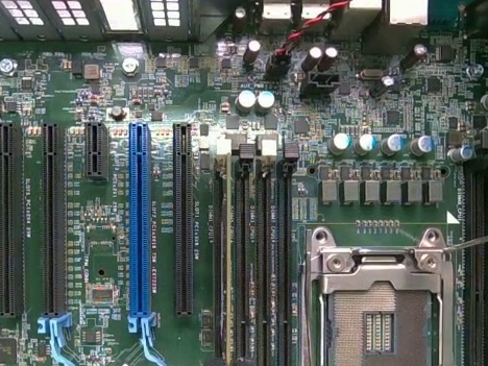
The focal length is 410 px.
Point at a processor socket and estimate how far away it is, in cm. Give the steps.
Location: (380, 301)
Edge pixels: (301, 331), (453, 331)
Size in pixels = 453 - 301 = 152 px
Physical size ~ 7.6 cm
Depth = focal length * physical size / size in pixels = 410 * 7.6 / 152 = 20.5 cm
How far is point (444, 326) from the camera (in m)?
0.201
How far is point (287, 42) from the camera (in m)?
0.175
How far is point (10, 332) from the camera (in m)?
0.196
